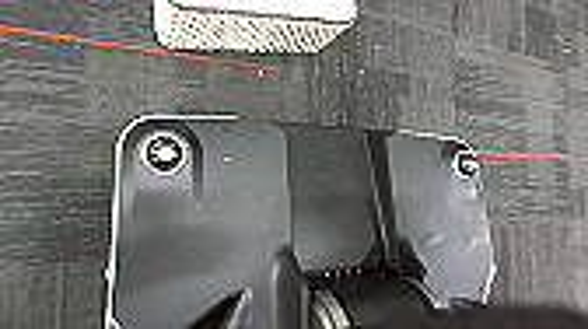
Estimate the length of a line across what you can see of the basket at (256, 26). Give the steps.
Physical size: about 39.6 cm
Edges: (155, 26), (351, 26)
Size in the image = 351 - 155 = 196 px
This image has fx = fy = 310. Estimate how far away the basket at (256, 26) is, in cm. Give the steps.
Depth = focal length * physical size / size in the image = 310 * 39.6 / 196 = 62.6 cm
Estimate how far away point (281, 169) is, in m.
0.476
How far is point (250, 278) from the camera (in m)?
0.431
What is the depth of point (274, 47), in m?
0.737
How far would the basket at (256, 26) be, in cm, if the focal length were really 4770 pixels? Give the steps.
Depth = focal length * physical size / size in the image = 4770 * 39.6 / 196 = 963.7 cm
